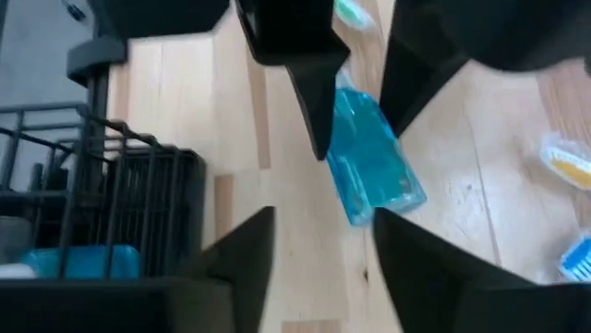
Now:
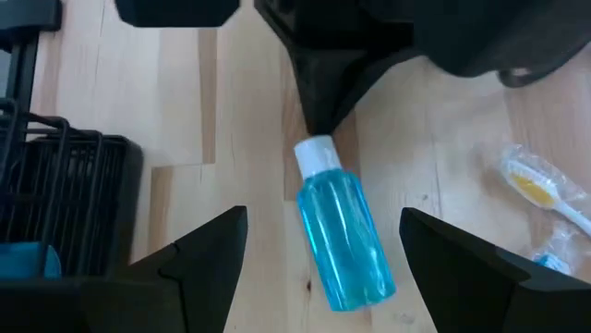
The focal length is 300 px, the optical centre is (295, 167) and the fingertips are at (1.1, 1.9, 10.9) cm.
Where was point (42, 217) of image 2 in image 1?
[125, 222]
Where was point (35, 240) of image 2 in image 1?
[121, 243]
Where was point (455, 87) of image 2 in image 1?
[493, 83]
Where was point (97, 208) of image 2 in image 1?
[170, 213]
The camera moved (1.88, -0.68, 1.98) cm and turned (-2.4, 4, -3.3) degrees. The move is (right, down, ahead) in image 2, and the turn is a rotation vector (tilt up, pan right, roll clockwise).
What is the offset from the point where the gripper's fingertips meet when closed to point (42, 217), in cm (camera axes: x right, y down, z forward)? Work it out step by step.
In image 1: (125, 222)
Lens distortion: small
Without the rotation = (125, 222) rotated by (2.4, -4, 3.3) degrees = (95, 200)
Shift in x = 95 − 42 = 53 px
Pixels from centre = 95 − 295 = -200 px
Depth = (focal length × move right − pixels from centre × move ahead) ÷ shift = (300 × 1.88 − (-200) × 1.98) ÷ 53 = (564 − (-396)) ÷ 53 = 960 ÷ 53 = 18.1 cm
Right of the camera = (x − centre x) × depth ÷ focal length = (42 − 295) × 18.1 ÷ 300 = -15.3 cm
Down from the camera = (y − centre y) × depth ÷ focal length = (217 − 167) × 18.1 ÷ 300 = 3.0 cm
Offset = (right, down, depth) − fingertips = (-15.3, 3.0, 18.1) − (1.1, 1.9, 10.9) = (-16.4, 1.1, 7.2) cm
Between the fingers? no
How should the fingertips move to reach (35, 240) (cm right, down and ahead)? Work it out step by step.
In image 1: (121, 243)
Lens distortion: small
Without the rotation = (121, 243) rotated by (2.4, -4, 3.3) degrees = (90, 222)
Shift in x = 90 − 35 = 55 px
Pixels from centre = 90 − 295 = -205 px
Depth = (focal length × move right − pixels from centre × move ahead) ÷ shift = (300 × 1.88 − (-205) × 1.98) ÷ 55 = (564 − (-405.9)) ÷ 55 = 969.9 ÷ 55 = 17.6 cm
Right of the camera = (x − centre x) × depth ÷ focal length = (35 − 295) × 17.6 ÷ 300 = -15.3 cm
Down from the camera = (y − centre y) × depth ÷ focal length = (240 − 167) × 17.6 ÷ 300 = 4.3 cm
Offset = (right, down, depth) − fingertips = (-15.3, 4.3, 17.6) − (1.1, 1.9, 10.9) = (-16.4, 2.4, 6.7) cm
Between the fingers? no
